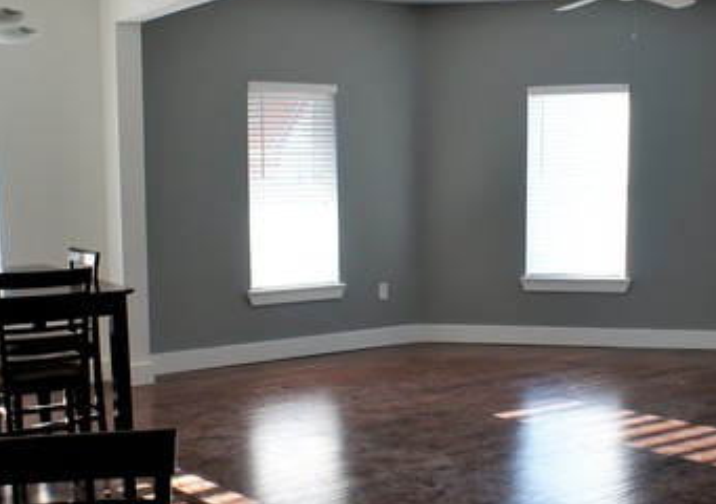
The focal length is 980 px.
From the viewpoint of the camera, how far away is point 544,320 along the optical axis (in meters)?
7.67

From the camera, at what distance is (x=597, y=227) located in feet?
24.7

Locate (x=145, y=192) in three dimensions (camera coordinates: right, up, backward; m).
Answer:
(-1.37, 0.38, -6.43)

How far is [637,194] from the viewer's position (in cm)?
742

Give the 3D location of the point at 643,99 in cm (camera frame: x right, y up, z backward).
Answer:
(213, 113, -736)

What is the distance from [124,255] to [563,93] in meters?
3.51

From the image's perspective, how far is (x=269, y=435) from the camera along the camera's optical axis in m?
5.05

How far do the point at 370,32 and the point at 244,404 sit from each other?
10.3 feet

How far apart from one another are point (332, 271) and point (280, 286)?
47cm

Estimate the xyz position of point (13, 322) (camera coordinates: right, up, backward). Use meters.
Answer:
(-1.32, -0.27, -3.79)

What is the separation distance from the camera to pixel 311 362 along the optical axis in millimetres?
7025

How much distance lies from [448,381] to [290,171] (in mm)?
1953

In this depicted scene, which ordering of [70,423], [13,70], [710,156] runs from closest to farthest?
1. [70,423]
2. [13,70]
3. [710,156]

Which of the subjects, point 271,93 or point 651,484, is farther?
point 271,93

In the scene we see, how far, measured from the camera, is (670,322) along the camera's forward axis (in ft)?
24.4

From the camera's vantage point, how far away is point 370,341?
760 centimetres

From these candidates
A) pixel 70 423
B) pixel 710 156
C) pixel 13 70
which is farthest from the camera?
pixel 710 156

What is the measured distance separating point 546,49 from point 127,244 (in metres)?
3.49

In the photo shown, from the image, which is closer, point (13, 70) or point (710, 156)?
point (13, 70)

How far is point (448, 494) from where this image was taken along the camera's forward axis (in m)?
4.09

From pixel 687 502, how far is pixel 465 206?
4.05 meters

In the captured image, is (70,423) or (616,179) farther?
(616,179)

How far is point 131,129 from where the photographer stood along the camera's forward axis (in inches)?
243
